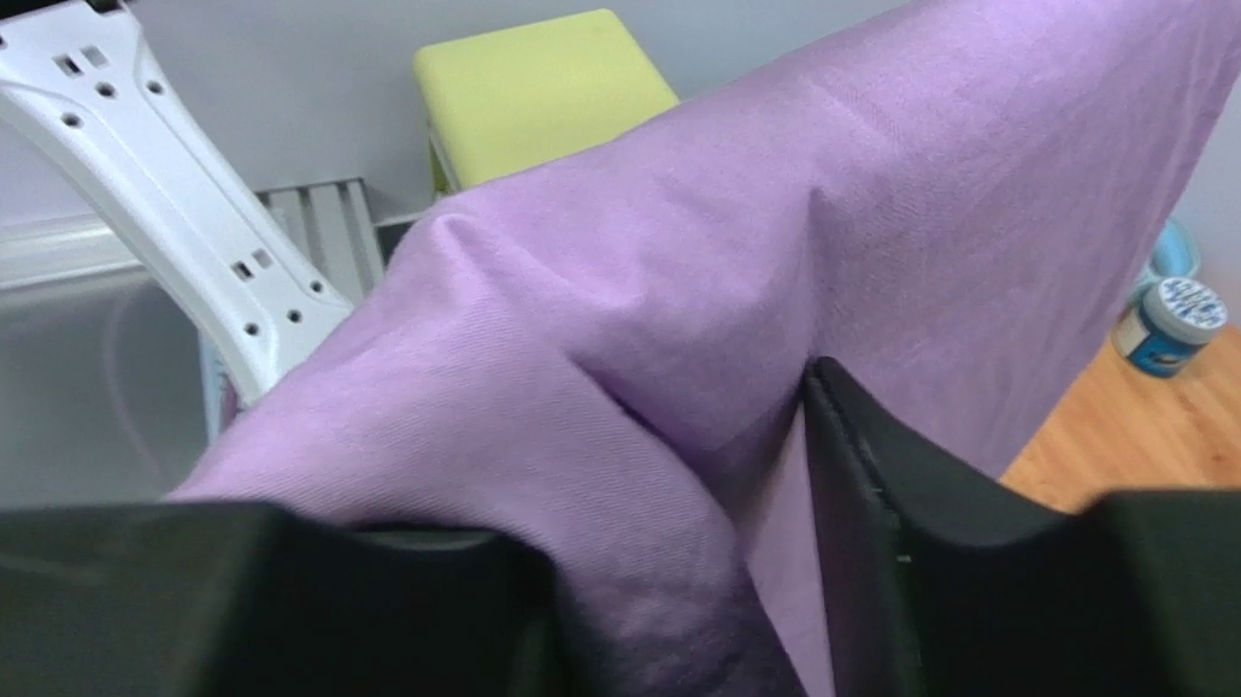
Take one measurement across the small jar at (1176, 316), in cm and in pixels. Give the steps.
Real size ≈ 9.1 cm
Opposite edges: (1131, 362), (1206, 287)
Size in the image = sqrt((1206 - 1131)^2 + (362 - 287)^2) = 106 px
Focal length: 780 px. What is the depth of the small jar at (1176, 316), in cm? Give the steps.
Distance = focal length * real size / size in the image = 780 * 9.1 / 106 = 67.0 cm
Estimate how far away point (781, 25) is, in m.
0.756
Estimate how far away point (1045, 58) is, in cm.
14.8
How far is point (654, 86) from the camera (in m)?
0.507
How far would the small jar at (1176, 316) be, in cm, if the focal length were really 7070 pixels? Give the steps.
Distance = focal length * real size / size in the image = 7070 * 9.1 / 106 = 607.0 cm
